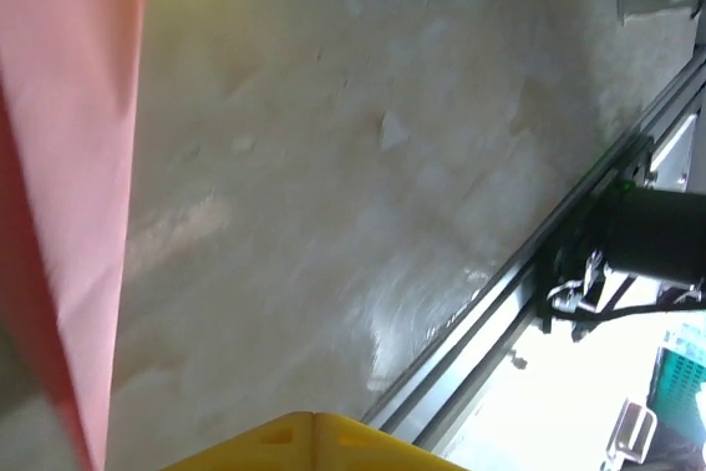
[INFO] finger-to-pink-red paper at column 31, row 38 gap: 90 millimeters
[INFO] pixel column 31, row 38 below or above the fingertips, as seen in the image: above
